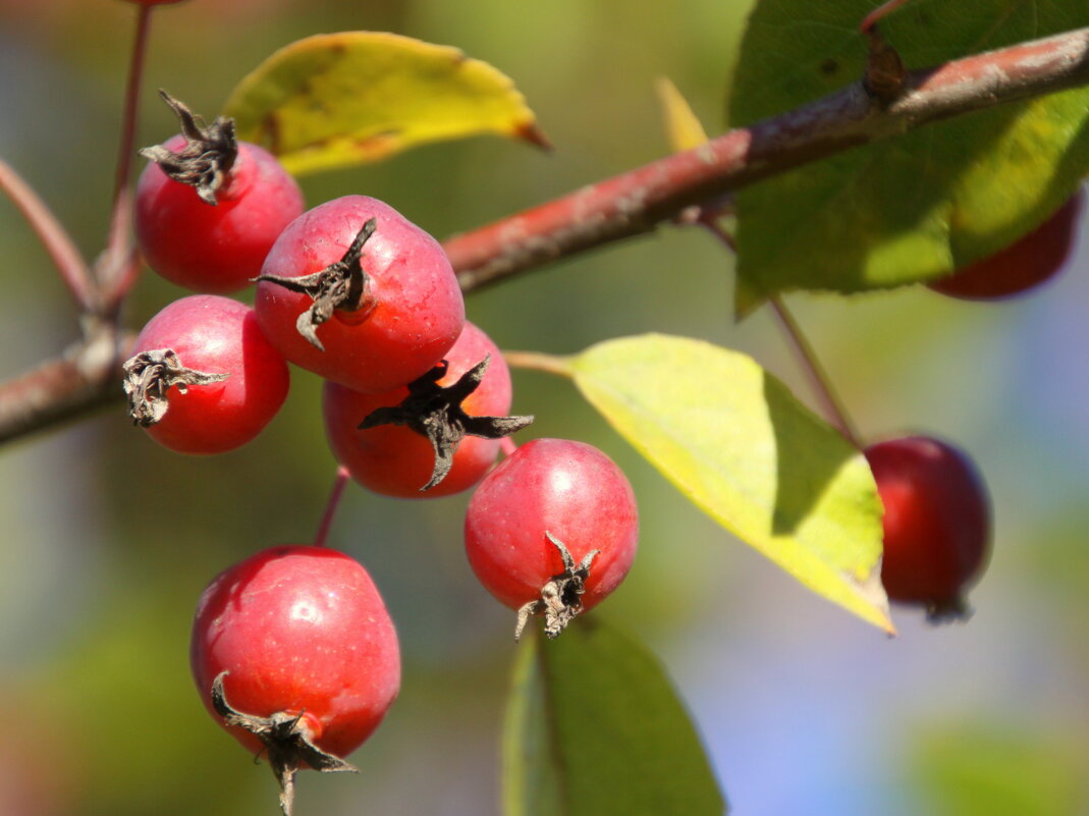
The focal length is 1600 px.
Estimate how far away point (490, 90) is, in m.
0.145
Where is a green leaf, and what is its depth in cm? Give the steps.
Location: (747, 458)
Edge pixels: (608, 341), (890, 622)
Size in pixels = sqrt((890 - 608)^2 + (622 - 341)^2) = 398 px
Real size ≈ 3.1 cm
Distance = focal length * real size / size in pixels = 1600 * 3.1 / 398 = 12.5 cm
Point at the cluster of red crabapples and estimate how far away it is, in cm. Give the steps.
Location: (380, 432)
Edge pixels: (162, 94), (396, 693)
Size in pixels = sqrt((396 - 162)^2 + (693 - 94)^2) = 643 px
Real size ≈ 4.4 cm
Distance = focal length * real size / size in pixels = 1600 * 4.4 / 643 = 10.9 cm
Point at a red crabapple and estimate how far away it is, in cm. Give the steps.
Location: (296, 657)
Edge pixels: (272, 548), (322, 770)
Size in pixels = sqrt((322 - 272)^2 + (770 - 548)^2) = 228 px
Real size ≈ 1.6 cm
Distance = focal length * real size / size in pixels = 1600 * 1.6 / 228 = 11.2 cm
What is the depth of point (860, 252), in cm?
13.0
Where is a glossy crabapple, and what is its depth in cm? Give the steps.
Location: (426, 423)
Edge pixels: (336, 459), (508, 388)
Size in pixels = sqrt((508 - 336)^2 + (459 - 388)^2) = 186 px
Real size ≈ 1.3 cm
Distance = focal length * real size / size in pixels = 1600 * 1.3 / 186 = 11.2 cm
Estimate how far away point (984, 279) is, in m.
0.140
